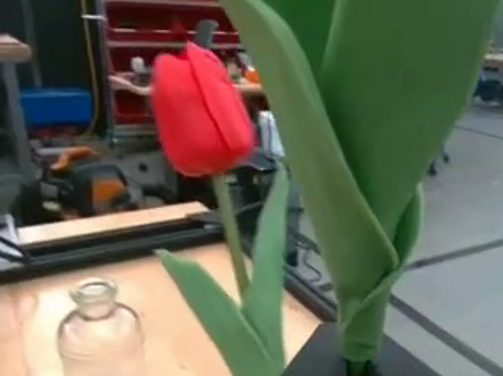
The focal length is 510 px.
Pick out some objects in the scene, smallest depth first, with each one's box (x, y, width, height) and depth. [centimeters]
1. wooden workbench: [109, 73, 154, 24], 311.9 cm
2. blue plastic box: [21, 89, 71, 40], 345.4 cm
3. red storage bin: [105, 2, 82, 41], 371.7 cm
4. red storage bin: [175, 6, 65, 38], 381.3 cm

